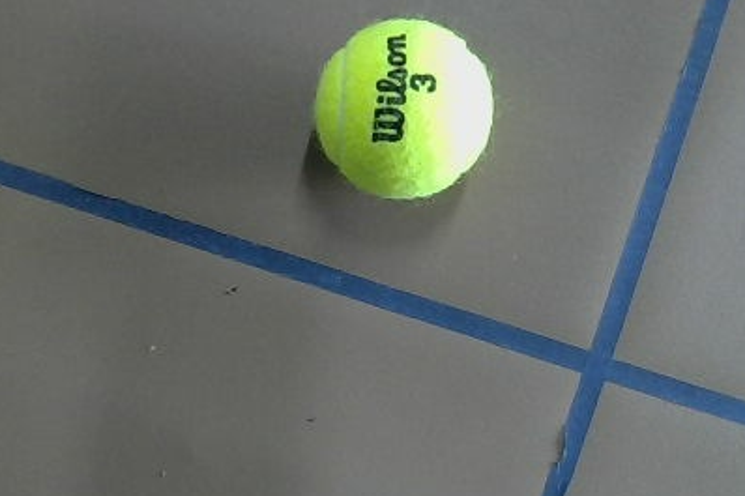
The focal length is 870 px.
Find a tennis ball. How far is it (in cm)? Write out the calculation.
Pixel: (403, 105)
Edge pixels: (341, 171), (467, 45)
Apparent size = √((467 − 341)² + (171 − 45)²) = 178 px
True size ≈ 6.5 cm
Distance from the camera = focal length × true size ÷ apparent size = 870 × 6.5 ÷ 178 = 31.8 cm
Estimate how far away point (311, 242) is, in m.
0.371
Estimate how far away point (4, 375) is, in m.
0.371
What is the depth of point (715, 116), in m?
0.370
